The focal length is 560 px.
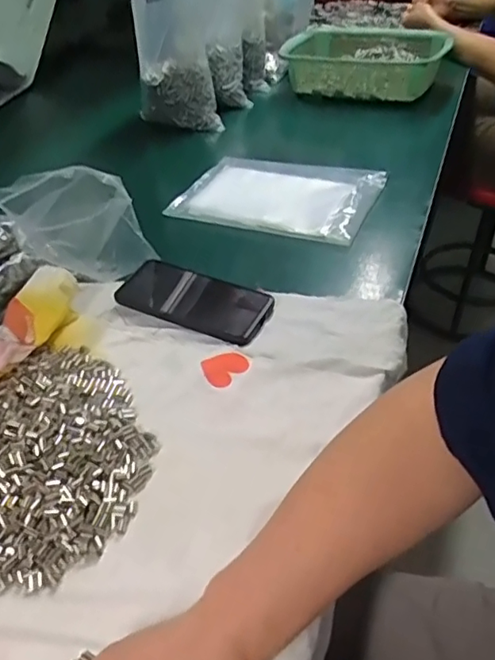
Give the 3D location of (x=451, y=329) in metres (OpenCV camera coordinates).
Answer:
(0.635, -0.001, 1.756)

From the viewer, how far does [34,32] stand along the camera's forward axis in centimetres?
124.6

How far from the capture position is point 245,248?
0.74 metres

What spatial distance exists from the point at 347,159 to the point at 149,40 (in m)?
0.42

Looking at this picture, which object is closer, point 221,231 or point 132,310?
point 132,310

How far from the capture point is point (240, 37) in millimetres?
1099

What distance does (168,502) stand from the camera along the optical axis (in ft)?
1.43

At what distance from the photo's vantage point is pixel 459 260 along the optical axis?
1.81m

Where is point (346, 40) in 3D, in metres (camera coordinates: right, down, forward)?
(0.208, -0.607, 1.221)

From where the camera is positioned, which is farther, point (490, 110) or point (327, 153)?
point (490, 110)

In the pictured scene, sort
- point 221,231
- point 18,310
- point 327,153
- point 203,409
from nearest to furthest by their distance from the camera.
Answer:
1. point 203,409
2. point 18,310
3. point 221,231
4. point 327,153

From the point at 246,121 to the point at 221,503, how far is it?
90.9 cm

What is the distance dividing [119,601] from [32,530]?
3.49 inches

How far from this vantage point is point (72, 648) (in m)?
0.35

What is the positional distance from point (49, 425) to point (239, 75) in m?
0.84

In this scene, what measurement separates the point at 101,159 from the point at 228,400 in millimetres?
752

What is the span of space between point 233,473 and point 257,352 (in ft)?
0.46

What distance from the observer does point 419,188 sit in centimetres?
81.3

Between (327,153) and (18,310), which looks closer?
(18,310)

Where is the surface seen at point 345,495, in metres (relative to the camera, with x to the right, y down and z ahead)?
(0.055, 0.094, 0.315)

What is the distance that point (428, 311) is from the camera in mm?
1726

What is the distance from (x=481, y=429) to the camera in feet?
0.96

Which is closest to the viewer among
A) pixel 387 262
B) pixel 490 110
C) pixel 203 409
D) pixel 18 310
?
pixel 203 409
